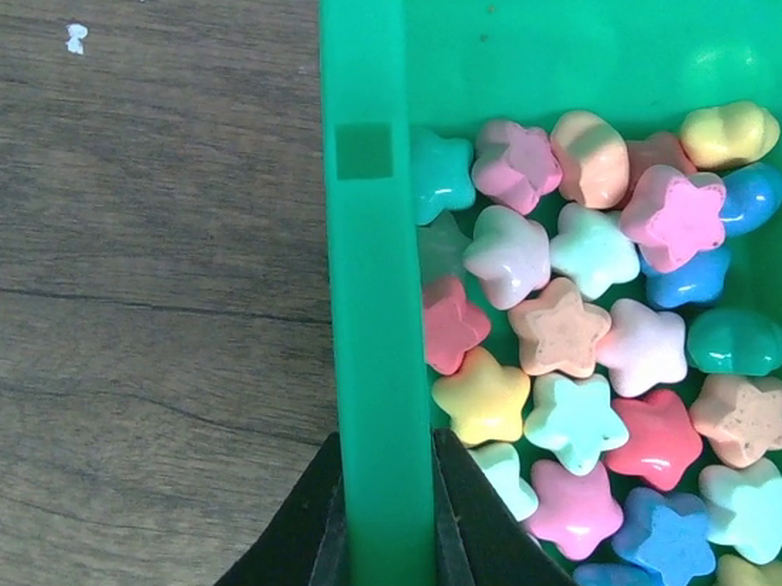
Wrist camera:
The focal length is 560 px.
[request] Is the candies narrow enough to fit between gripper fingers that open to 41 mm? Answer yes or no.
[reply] Yes
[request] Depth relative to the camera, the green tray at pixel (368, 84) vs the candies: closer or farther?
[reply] Closer
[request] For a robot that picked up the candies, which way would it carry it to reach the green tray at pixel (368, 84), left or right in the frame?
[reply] Left
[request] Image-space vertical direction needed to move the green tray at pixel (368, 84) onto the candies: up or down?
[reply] Down
